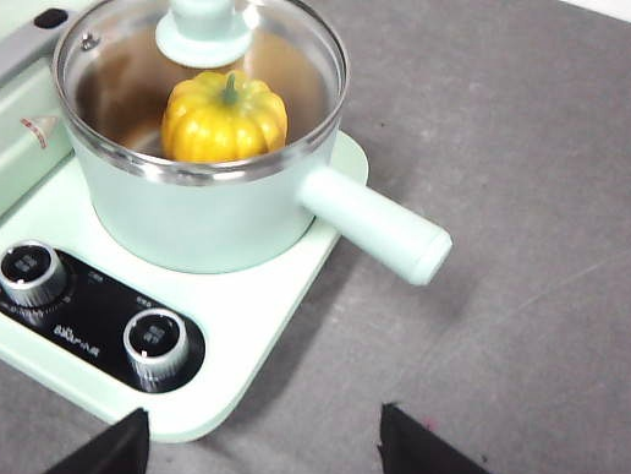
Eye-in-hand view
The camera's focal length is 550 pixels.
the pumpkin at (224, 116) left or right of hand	left
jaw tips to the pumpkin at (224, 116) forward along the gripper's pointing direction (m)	0.246
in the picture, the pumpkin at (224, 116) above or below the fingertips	above
